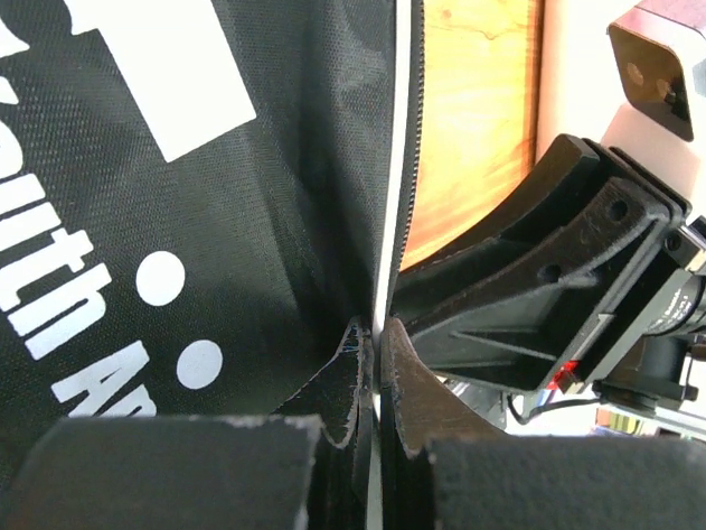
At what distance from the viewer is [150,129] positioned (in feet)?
0.367

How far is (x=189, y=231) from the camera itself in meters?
0.121

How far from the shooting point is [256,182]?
0.131 m

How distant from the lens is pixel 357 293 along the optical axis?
0.462 feet

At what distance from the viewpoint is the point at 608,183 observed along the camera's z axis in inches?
6.65

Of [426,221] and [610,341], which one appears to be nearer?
[610,341]

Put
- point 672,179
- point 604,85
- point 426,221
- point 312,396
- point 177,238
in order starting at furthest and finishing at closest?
point 604,85 > point 426,221 > point 672,179 > point 177,238 > point 312,396

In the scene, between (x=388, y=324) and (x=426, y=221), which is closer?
(x=388, y=324)

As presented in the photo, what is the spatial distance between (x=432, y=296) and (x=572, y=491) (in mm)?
174

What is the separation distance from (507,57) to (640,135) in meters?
0.217

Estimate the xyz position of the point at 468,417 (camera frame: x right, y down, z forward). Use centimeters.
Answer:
(1.9, 2.5, 7.7)

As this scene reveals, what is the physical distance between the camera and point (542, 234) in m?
0.197

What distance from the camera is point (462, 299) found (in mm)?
185

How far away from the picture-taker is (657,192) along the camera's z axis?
0.166 m

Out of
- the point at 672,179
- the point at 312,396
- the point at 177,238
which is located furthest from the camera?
the point at 672,179

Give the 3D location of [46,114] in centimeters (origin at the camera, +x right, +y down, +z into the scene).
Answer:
(-6.0, -3.0, 9.8)

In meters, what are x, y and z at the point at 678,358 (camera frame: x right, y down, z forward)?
(0.280, 0.080, 0.396)

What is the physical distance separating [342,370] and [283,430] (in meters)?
0.067

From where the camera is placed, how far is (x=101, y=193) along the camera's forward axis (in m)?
0.106

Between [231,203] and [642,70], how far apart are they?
0.483 feet

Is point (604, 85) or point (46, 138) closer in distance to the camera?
point (46, 138)

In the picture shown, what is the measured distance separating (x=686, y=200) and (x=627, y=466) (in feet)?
0.581

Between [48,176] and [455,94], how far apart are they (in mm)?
273
